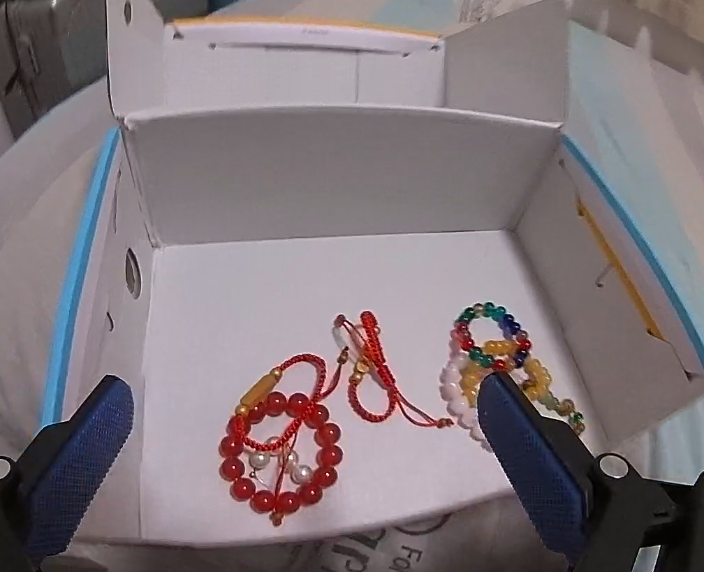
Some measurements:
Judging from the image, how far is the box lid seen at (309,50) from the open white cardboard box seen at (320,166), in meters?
0.241 meters.
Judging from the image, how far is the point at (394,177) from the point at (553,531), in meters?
0.281 meters.
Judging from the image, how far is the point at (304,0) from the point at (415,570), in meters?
0.982 meters.
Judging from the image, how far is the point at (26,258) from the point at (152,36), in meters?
0.238 meters.
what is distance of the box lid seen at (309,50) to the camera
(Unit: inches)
17.4 inches.
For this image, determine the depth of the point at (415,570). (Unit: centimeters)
23.7 centimeters.
